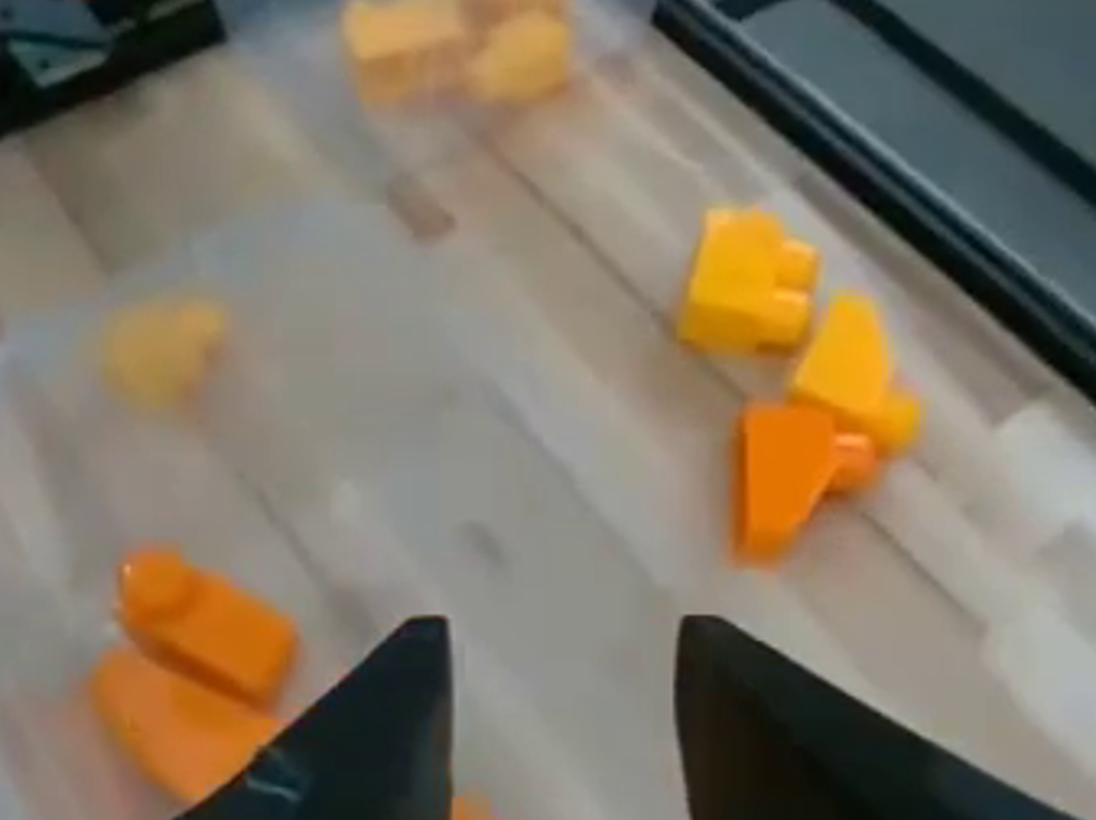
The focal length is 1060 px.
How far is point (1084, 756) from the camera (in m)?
0.417
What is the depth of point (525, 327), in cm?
52.4
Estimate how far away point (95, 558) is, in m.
0.463
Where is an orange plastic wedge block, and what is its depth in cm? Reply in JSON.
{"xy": [190, 737], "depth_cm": 38.7}
